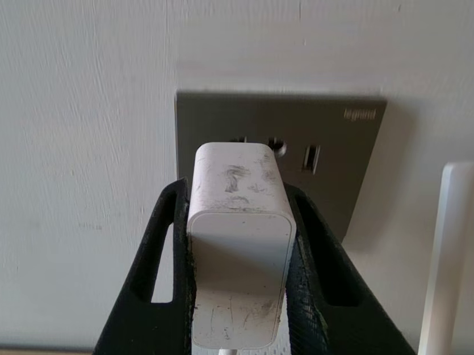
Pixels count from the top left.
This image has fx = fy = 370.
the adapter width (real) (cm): 2.7
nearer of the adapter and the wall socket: adapter
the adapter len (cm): 6.9
